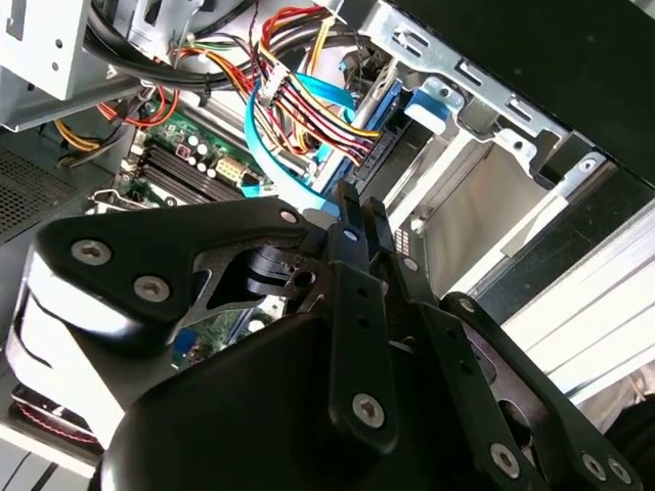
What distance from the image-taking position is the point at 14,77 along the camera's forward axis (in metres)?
0.19

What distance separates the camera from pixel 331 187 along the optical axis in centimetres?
19.2

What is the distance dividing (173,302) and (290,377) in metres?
0.03

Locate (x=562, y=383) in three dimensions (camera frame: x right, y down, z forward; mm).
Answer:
(247, 146, 419)

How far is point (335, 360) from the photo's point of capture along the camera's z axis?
71 millimetres

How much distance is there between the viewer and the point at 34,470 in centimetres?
115.9

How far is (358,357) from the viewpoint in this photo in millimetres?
74

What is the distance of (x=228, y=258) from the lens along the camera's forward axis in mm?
97

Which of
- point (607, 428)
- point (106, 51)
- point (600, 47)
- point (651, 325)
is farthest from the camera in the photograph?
point (607, 428)

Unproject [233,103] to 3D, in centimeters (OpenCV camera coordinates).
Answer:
(-7.4, -11.2, 32.4)

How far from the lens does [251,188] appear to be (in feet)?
0.97

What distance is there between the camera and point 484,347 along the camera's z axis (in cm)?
10.8

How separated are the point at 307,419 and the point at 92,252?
4.8 centimetres

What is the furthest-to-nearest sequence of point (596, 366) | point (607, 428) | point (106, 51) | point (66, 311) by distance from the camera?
point (607, 428), point (596, 366), point (106, 51), point (66, 311)

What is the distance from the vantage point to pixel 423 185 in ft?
0.58

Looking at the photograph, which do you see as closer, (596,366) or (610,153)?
(610,153)

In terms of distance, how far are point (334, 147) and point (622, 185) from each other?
0.352 ft

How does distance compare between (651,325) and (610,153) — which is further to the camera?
(651,325)

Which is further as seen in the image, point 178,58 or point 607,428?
point 607,428

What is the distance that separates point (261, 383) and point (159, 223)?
42mm

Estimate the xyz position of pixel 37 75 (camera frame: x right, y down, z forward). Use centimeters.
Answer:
(-12.3, -7.2, 17.1)

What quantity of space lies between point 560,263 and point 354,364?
0.417 feet

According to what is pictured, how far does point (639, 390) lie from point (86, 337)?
0.83m
